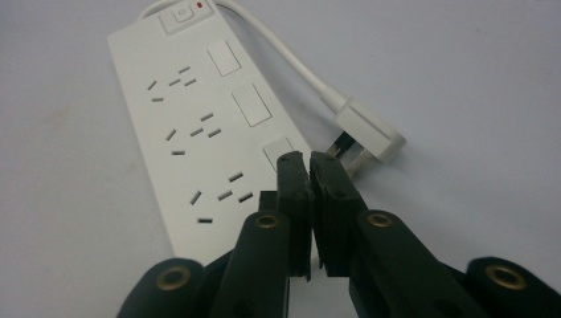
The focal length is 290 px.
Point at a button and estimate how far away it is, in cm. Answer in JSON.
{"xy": [248, 100], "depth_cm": 17.0}
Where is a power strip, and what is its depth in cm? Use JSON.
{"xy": [215, 127], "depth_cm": 16.6}
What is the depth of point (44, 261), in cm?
17.3
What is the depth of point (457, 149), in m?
0.165
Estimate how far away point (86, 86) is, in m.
0.231
